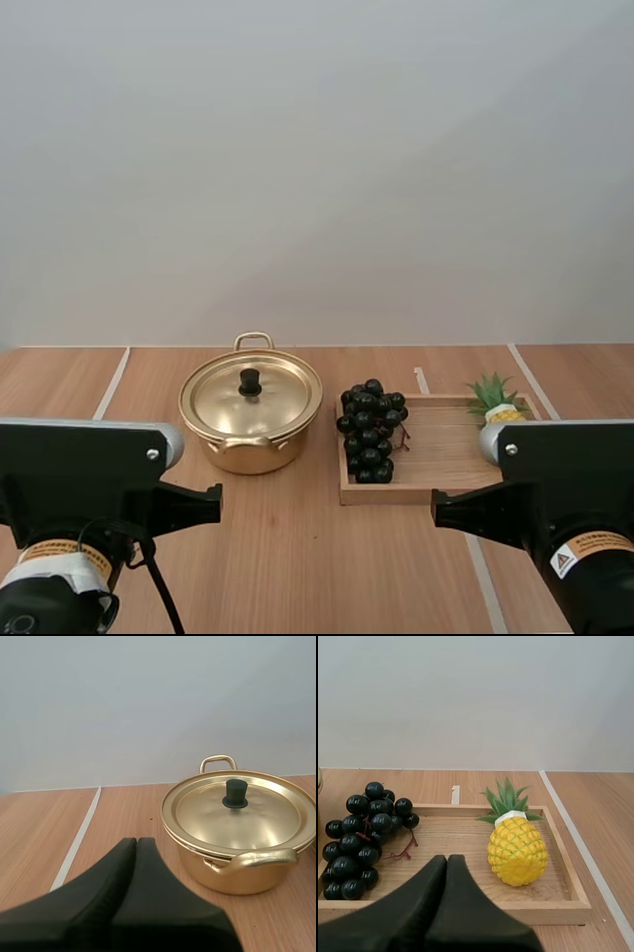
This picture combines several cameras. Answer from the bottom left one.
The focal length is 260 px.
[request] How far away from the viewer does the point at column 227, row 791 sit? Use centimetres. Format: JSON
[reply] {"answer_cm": 27.9}
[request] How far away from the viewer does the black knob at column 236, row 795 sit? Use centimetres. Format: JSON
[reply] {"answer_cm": 27.2}
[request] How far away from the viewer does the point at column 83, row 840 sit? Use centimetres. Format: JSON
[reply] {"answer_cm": 37.8}
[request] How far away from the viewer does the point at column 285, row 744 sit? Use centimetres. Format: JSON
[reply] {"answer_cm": 46.0}
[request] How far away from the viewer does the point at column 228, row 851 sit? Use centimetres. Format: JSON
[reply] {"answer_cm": 22.5}
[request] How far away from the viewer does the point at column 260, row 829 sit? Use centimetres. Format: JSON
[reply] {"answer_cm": 24.8}
